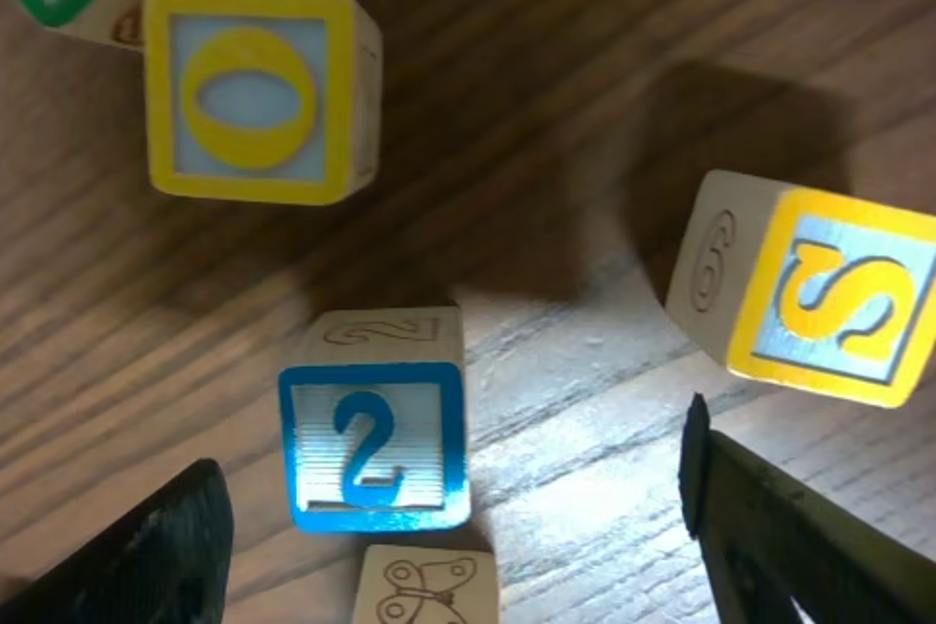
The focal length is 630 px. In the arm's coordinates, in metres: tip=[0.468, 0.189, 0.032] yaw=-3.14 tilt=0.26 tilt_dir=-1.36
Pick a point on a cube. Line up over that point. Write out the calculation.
Cube: pixel (373, 380)
Where the gripper would land: (443, 476)
Error right in the image ≈ -0.011 m
Error up in the image ≈ 0.016 m
Image right, in the arm's axes = (cos(yaw), sin(yaw)) = (cos(-3.14), sin(-3.14)) = (-1.000, -0.002)
Image up, in the arm's axes = (-sin(yaw), cos(yaw)) = (0.002, -1.000)
Move = error right · image right + error up · image up = -0.011 · (-1.000, -0.002) + 0.016 · (0.002, -1.000) = (0.011, -0.016) m
Target = tip + move = (0.468, 0.189) + (0.011, -0.016) = (0.479, 0.173) m
Length of the move = √(0.011² + (-0.016)²) = 0.019 m
Lined up before moving (within 0.02 m)? 0.019 < 0.02, so yes
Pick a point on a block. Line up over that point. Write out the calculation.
Block: pixel (820, 274)
Where the gripper would land: (443, 476)
Error right in the image ≈ 0.056 m
Error up in the image ≈ 0.034 m
Image right, in the arm's axes = (cos(yaw), sin(yaw)) = (cos(-3.14), sin(-3.14)) = (-1.000, -0.002)
Image up, in the arm's axes = (-sin(yaw), cos(yaw)) = (0.002, -1.000)
Move = error right · image right + error up · image up = 0.056 · (-1.000, -0.002) + 0.034 · (0.002, -1.000) = (-0.056, -0.034) m
Target = tip + move = (0.468, 0.189) + (-0.056, -0.034) = (0.412, 0.155) m
Length of the move = √((-0.056)² + (-0.034)²) = 0.066 m
Lined up before moving (within 0.02 m)? 0.066 ≥ 0.02, so no
